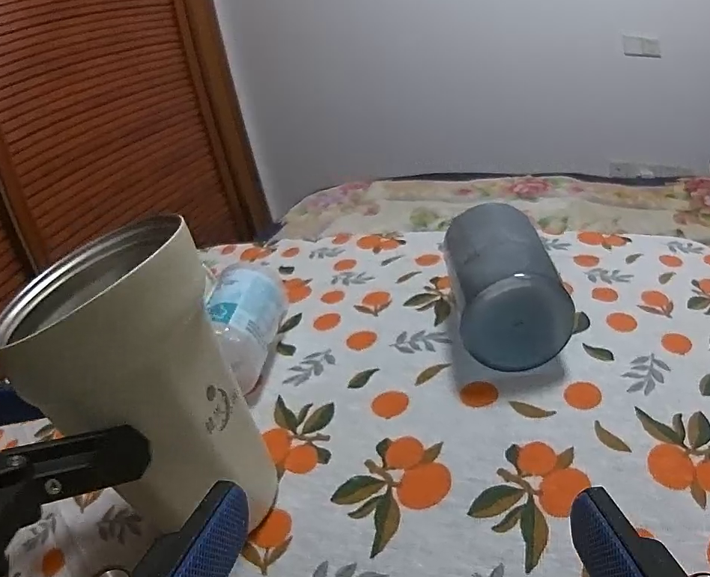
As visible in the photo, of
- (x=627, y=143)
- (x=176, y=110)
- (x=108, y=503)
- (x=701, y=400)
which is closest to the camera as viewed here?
(x=701, y=400)

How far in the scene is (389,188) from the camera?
4.661ft

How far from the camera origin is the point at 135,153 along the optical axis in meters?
1.063

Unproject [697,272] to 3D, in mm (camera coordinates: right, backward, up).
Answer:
(265, -289, 24)

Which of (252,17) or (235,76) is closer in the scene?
(252,17)

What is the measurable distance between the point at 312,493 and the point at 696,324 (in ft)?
0.848

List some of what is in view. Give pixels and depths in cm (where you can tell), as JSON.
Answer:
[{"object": "grey tumbler", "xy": [508, 301], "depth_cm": 22.0}, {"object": "floral quilt", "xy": [571, 194], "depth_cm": 117.0}, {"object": "bed", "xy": [496, 541], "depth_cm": 16.0}, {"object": "clear bottle", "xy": [243, 309]}, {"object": "beige steel cup", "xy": [137, 344], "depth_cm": 12.8}]

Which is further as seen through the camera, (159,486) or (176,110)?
(176,110)

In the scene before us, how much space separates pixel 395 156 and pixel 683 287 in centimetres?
208.8

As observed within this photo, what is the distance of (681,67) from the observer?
1.517 m

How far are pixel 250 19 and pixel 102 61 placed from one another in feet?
4.712

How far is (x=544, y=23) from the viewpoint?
1.676 m

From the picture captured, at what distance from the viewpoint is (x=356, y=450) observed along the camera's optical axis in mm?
223

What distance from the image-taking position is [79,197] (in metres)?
0.905

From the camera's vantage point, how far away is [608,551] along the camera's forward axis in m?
0.076

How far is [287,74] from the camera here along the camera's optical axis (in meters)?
2.203

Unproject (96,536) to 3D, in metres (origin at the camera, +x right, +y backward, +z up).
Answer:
(-0.152, -0.203, -0.131)

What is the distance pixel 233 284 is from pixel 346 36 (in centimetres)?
210.8
